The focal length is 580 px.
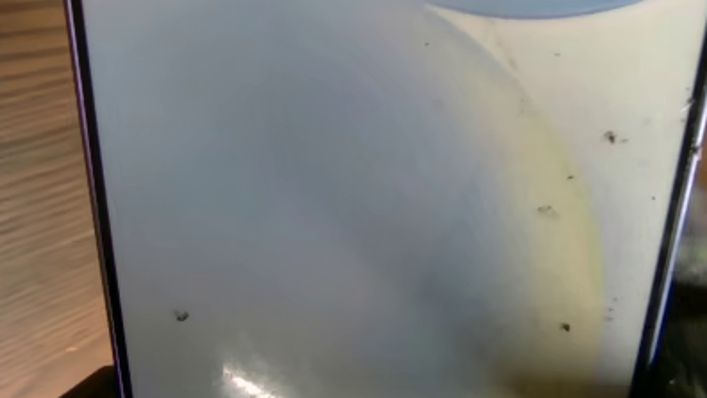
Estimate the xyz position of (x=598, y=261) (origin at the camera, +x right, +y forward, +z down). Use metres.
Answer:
(0.032, 0.076, 0.008)

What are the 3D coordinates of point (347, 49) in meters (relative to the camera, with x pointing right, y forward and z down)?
(-0.001, 0.065, -0.017)

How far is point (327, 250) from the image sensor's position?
7.2cm

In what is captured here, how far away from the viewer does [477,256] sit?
7.4cm

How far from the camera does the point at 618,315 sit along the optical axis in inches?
3.08

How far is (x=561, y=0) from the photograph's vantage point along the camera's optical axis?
6.5cm

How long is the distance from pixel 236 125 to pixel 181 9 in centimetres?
1.4

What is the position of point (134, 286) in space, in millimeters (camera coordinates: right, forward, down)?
(-27, 71, 11)

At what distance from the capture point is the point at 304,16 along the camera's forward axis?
0.209 ft

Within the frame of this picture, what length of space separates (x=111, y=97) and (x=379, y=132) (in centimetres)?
3.0

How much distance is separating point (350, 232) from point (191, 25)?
30 mm

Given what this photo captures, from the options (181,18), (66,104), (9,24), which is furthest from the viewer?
(66,104)

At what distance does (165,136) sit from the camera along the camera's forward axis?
6.6cm

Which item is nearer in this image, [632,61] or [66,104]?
[632,61]

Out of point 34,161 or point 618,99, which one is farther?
point 34,161

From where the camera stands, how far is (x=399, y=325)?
7.6cm

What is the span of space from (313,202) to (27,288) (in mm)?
157

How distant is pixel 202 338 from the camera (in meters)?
0.075

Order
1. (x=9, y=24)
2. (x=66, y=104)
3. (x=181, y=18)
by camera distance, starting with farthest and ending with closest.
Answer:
(x=66, y=104)
(x=9, y=24)
(x=181, y=18)

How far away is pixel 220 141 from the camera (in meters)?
0.067

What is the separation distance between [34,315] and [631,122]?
19.3 cm

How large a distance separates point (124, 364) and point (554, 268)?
57 millimetres

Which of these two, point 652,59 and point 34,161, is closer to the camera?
point 652,59
